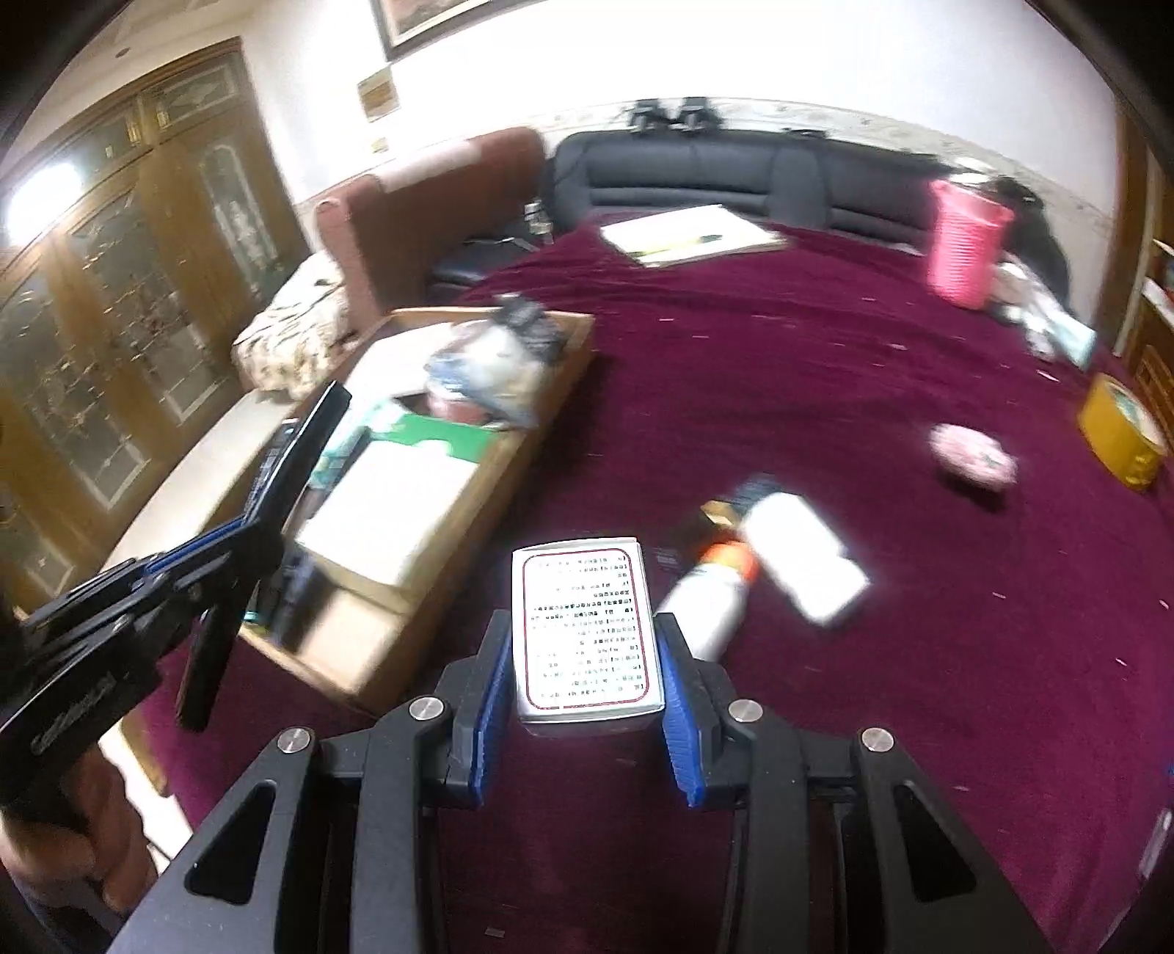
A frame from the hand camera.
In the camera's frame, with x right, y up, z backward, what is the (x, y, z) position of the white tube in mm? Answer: (98, -21, -180)
